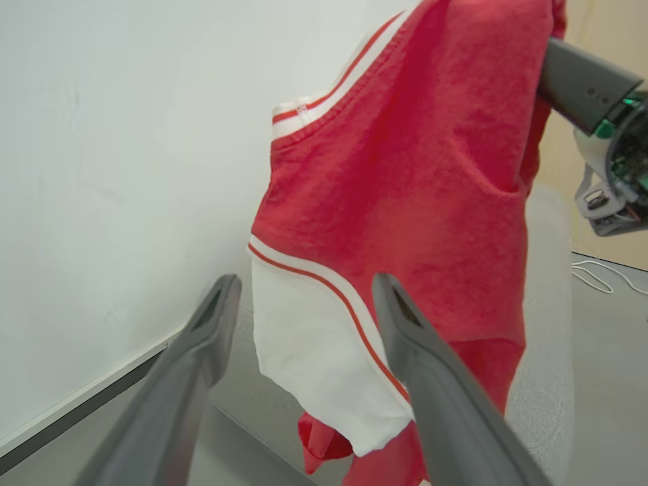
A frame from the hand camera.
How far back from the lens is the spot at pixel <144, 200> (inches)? 24.7 in.
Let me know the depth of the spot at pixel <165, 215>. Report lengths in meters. 0.679 m.
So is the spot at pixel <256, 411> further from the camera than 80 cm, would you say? No.
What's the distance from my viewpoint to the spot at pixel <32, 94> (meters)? 0.433 m.
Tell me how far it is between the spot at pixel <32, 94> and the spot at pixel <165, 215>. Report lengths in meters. 0.301 m.
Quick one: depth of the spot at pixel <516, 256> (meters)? 0.165 m.
